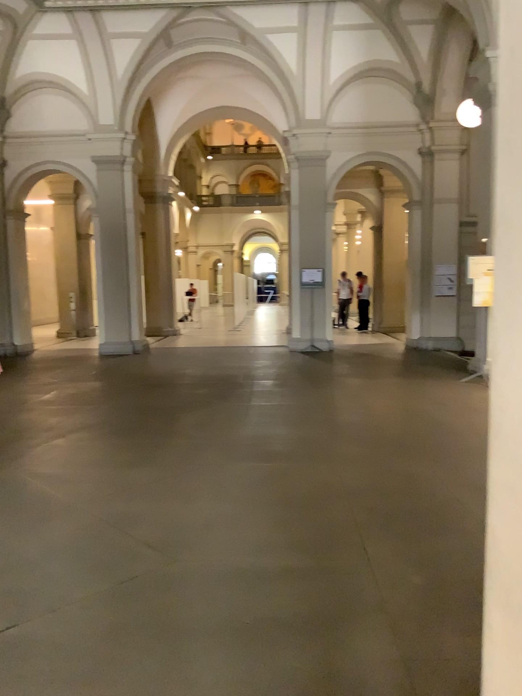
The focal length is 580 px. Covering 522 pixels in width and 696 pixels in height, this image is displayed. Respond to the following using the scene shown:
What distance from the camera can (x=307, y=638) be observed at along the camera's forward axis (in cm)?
235

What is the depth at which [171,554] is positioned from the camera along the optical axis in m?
3.09

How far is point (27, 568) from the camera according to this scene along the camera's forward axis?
2979 millimetres

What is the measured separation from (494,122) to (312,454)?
13.4 feet

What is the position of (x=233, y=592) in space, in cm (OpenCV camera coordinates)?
(-12, 118, 270)

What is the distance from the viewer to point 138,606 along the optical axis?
2.60m

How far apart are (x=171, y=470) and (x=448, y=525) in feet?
6.90

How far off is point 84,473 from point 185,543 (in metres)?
1.56

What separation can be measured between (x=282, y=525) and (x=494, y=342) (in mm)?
2704

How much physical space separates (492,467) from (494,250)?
0.38 metres

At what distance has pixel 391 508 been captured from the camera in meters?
3.70

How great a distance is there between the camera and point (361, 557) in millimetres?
3031

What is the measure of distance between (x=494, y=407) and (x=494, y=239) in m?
0.29

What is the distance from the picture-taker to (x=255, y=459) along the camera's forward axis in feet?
15.6

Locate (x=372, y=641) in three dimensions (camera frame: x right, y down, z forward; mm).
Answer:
(451, 1207, 2322)

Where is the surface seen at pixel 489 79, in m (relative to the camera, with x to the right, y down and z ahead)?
(0.40, -0.45, 1.01)

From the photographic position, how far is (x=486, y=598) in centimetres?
103

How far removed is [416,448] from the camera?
4941 millimetres
